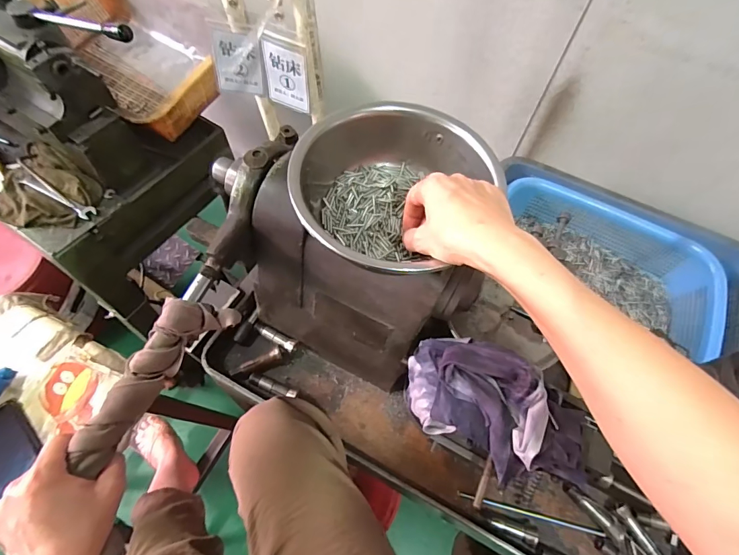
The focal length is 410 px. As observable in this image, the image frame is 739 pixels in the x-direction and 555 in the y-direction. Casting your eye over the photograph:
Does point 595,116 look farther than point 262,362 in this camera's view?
Yes

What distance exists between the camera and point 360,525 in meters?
0.403

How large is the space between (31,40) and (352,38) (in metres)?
0.518

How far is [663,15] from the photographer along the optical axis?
1.734ft

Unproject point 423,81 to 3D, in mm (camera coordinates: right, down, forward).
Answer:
(106, -386, 808)

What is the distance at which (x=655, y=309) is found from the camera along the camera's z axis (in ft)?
2.132

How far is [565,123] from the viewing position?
70.5 centimetres

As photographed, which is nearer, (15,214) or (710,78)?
(710,78)

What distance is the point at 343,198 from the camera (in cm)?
39.6

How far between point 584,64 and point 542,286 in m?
0.541

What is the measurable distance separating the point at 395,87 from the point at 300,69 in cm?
37.9

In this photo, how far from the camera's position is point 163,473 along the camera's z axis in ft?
2.768

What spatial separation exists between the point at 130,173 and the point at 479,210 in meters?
0.703

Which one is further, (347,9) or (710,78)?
(347,9)

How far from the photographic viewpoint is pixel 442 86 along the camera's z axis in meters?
0.800

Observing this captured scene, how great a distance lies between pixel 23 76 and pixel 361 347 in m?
0.630

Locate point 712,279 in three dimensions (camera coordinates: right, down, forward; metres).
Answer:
(0.503, 0.003, 0.596)

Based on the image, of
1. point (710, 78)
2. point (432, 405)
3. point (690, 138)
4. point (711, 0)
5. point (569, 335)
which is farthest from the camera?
point (690, 138)

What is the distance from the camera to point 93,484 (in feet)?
1.096

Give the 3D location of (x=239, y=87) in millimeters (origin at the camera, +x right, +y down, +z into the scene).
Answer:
(-182, -264, 573)

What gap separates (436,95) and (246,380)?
64.2cm

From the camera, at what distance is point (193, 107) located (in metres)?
0.772

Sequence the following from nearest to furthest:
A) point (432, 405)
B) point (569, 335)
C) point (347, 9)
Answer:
point (569, 335) < point (432, 405) < point (347, 9)
